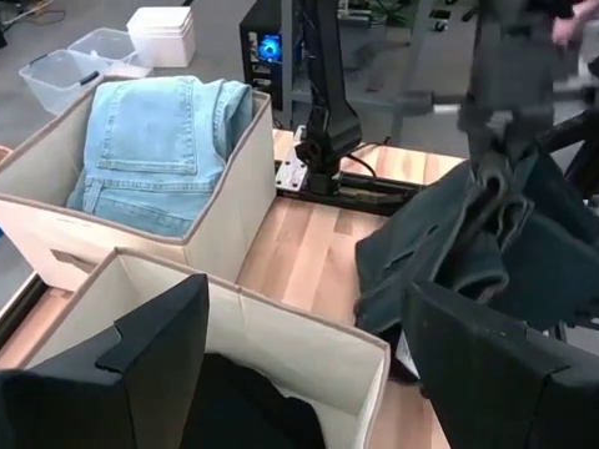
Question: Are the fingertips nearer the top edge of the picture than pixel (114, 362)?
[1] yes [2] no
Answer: 1

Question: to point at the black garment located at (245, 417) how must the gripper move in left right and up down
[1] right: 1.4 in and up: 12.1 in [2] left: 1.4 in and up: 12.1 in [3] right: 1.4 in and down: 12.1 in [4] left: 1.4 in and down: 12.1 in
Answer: 4

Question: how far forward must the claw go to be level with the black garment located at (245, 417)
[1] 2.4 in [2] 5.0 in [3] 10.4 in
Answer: 3

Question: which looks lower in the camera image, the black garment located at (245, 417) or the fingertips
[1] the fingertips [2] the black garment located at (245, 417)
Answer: 2

